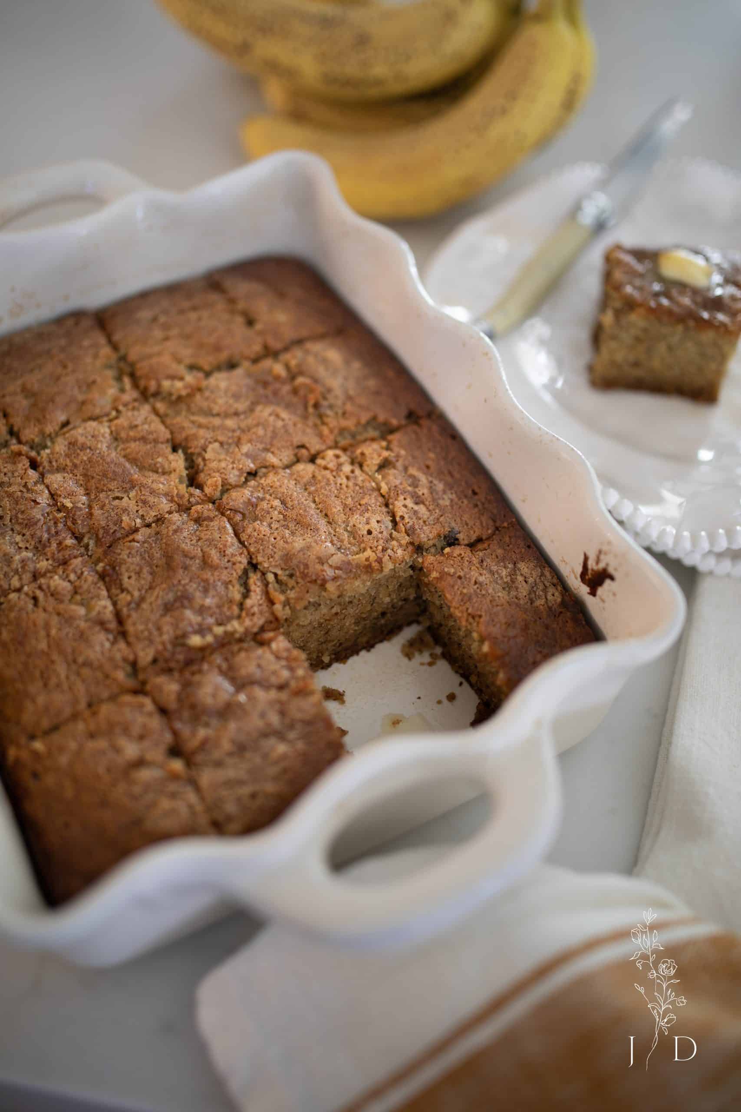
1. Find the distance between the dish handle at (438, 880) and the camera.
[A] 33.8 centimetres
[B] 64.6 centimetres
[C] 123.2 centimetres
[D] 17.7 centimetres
A
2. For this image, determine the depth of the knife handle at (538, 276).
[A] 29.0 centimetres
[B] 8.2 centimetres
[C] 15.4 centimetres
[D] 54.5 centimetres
D
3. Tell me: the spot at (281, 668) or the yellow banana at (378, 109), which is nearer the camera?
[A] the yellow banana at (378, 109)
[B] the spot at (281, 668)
B
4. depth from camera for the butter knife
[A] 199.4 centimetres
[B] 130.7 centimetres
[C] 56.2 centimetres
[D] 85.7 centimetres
C
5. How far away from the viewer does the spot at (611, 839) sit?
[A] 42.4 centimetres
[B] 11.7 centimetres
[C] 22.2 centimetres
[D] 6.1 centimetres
A
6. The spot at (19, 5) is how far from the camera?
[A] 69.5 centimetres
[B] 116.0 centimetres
A
